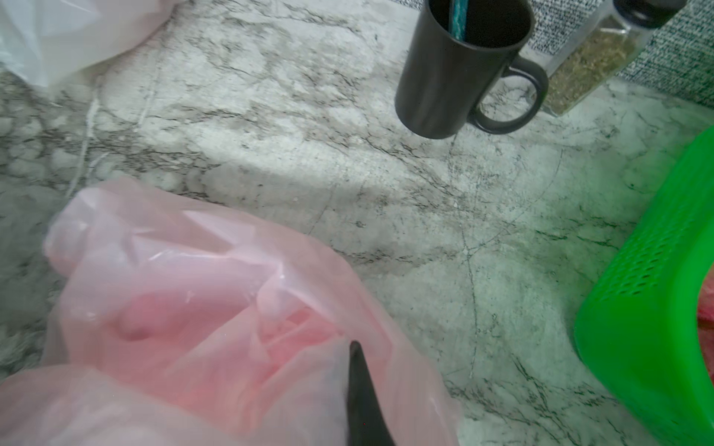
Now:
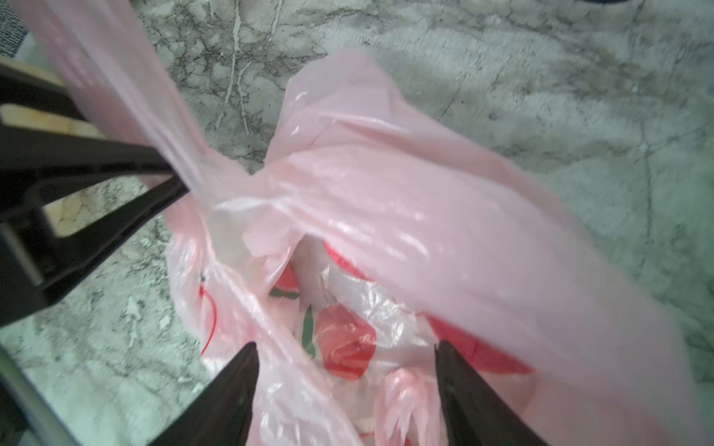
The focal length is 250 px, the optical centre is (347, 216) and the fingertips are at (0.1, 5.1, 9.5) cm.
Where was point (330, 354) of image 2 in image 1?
out of view
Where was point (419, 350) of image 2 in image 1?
out of view
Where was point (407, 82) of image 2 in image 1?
[284, 188]
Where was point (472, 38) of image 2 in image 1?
[340, 153]
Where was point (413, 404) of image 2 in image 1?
out of view
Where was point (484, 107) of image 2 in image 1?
[352, 215]
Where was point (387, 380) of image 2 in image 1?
out of view
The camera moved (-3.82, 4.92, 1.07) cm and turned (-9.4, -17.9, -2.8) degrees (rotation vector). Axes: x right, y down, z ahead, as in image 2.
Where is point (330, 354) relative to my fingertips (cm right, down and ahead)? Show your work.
In image 1: out of view, so can't triangulate
Depth ≈ 19.2 cm
Right of the camera ≈ -1.3 cm
Down from the camera ≈ 9.9 cm
From the fingertips = (right, down, depth) - fingertips = (-1.3, 9.9, 19.2) - (0.1, 5.1, 9.5) = (-1.4, 4.8, 9.7) cm
Between the fingers? no
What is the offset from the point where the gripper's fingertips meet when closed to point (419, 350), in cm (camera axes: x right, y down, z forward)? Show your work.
In image 1: out of view, so can't triangulate
Depth ≈ 18.1 cm
Right of the camera ≈ 5.2 cm
Down from the camera ≈ 9.1 cm
From the fingertips = (right, down, depth) - fingertips = (5.2, 9.1, 18.1) - (0.1, 5.1, 9.5) = (5.1, 4.0, 8.6) cm
Between the fingers? no
